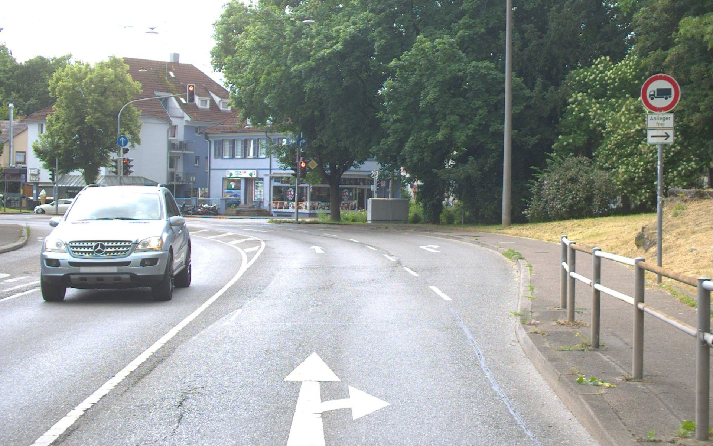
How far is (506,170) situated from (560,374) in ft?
140

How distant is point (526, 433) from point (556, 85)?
4613 centimetres

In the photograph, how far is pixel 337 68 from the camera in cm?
5441

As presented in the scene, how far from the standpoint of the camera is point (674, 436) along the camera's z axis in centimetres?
778

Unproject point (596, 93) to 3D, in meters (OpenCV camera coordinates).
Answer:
(10.38, -5.31, 54.48)

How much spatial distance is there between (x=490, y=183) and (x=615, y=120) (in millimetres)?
5630

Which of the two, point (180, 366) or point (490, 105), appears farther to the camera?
point (490, 105)

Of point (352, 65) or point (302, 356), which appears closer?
point (302, 356)

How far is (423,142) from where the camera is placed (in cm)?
5193

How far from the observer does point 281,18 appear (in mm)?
57358

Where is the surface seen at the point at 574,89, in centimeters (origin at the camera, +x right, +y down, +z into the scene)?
(882, -516, 5102)

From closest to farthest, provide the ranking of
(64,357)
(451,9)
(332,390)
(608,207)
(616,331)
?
(332,390)
(64,357)
(616,331)
(608,207)
(451,9)

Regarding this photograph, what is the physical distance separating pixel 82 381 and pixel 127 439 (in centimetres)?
282

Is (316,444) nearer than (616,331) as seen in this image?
Yes

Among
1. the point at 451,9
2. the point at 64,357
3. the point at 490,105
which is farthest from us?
the point at 451,9

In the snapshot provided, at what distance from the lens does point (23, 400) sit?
9623mm

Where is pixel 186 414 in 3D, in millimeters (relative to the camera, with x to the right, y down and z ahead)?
(-1178, 1374, 8963)

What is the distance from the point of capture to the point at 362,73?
54667 millimetres

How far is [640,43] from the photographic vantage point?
5364 centimetres

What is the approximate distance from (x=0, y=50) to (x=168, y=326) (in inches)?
1179

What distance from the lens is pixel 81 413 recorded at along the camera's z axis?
900cm

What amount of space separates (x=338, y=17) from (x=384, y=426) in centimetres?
5472

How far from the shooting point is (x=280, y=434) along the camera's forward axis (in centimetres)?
823
